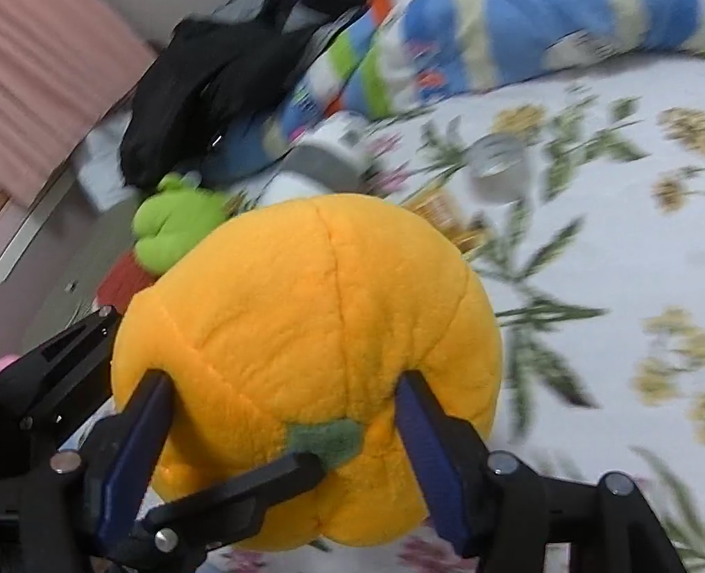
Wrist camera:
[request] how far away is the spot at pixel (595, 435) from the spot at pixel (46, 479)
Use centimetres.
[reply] 33.2 cm
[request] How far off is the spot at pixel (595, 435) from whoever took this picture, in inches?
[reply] 10.7 in
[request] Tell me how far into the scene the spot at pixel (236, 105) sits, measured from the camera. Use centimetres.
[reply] 69.9 cm
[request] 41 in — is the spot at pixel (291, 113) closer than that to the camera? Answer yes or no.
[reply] Yes
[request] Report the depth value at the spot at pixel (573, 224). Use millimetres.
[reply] 390 mm
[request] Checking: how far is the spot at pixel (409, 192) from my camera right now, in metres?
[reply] 0.568 m
